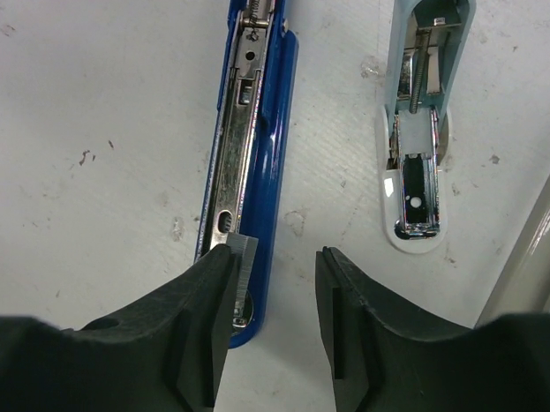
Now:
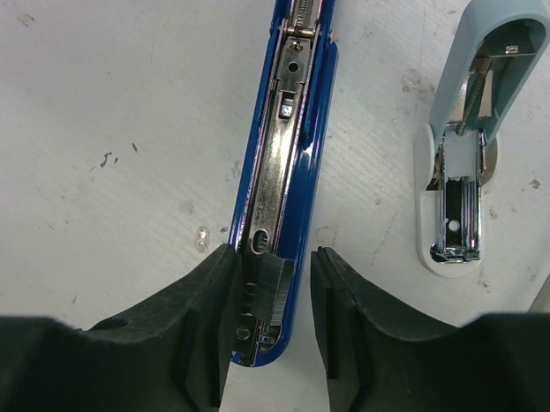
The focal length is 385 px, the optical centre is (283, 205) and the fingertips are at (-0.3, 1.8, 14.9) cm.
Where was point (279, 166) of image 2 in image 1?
[240, 149]
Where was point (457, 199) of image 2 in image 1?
[420, 178]
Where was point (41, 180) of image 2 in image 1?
[25, 180]
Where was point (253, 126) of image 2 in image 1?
[218, 116]
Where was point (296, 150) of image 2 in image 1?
[256, 134]
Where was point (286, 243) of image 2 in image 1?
[251, 225]
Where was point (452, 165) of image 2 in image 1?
[407, 142]
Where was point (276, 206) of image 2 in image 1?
[238, 187]
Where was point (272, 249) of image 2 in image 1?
[235, 228]
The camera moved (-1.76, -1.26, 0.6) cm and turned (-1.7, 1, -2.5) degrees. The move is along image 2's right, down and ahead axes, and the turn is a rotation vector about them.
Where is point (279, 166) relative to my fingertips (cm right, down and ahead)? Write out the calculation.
In image 1: (240, 149)
Lens distortion: small
With the camera's turn undone = (240, 149) rotated by (1.7, -1, 2.5) degrees = (236, 135)
Disparity in x = 236 - 279 = -43 px
Pixels from centre = 236 - 283 = -47 px
Depth = (focal length * move right - pixels from centre * move ahead) / disparity = (385 * (-1.76) - (-47) * 0.6) / (-43) = (-677.6 - (-28.2)) / (-43) = -649.4 / (-43) = 15.1 cm
Right of the camera = (x - centre x) * depth / focal length = (279 - 283) * 15.1 / 385 = -0.2 cm
Down from the camera = (y - centre y) * depth / focal length = (166 - 205) * 15.1 / 385 = -1.5 cm
From the fingertips = (right, down, depth) - fingertips = (-0.2, -1.5, 15.1) - (-0.3, 1.8, 14.9) = (0.1, -3.3, 0.2) cm
If I closed now, would that point be between the fingertips? no
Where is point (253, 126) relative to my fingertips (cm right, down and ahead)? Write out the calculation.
In image 1: (218, 116)
Lens distortion: small
With the camera's turn undone = (218, 116) rotated by (1.7, -1, 2.5) degrees = (215, 101)
Disparity in x = 215 - 253 = -38 px
Pixels from centre = 215 - 283 = -68 px
Depth = (focal length * move right - pixels from centre * move ahead) / disparity = (385 * (-1.76) - (-68) * 0.6) / (-38) = (-677.6 - (-40.8)) / (-38) = -636.8 / (-38) = 16.8 cm
Right of the camera = (x - centre x) * depth / focal length = (253 - 283) * 16.8 / 385 = -1.3 cm
Down from the camera = (y - centre y) * depth / focal length = (126 - 205) * 16.8 / 385 = -3.4 cm
From the fingertips = (right, down, depth) - fingertips = (-1.3, -3.4, 16.8) - (-0.3, 1.8, 14.9) = (-1.0, -5.2, 1.9) cm
If I closed now, would that point be between the fingertips? no
